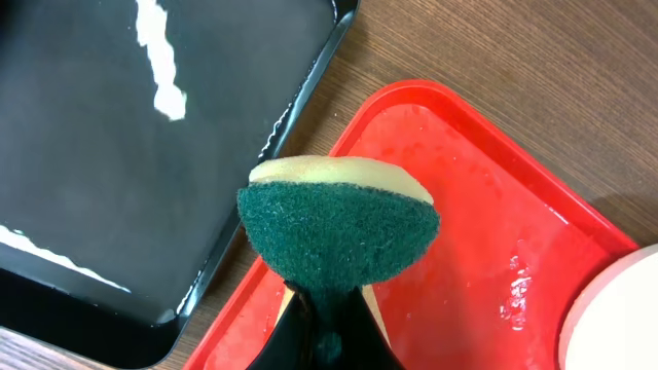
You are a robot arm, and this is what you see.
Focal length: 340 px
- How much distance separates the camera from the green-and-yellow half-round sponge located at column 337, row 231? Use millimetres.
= 77
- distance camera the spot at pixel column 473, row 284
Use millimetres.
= 266
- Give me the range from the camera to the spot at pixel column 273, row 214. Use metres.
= 0.078
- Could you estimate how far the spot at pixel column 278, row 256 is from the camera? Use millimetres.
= 81
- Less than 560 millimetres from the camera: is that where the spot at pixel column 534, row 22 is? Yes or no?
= Yes.
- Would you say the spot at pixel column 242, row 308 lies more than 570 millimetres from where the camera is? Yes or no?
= No.
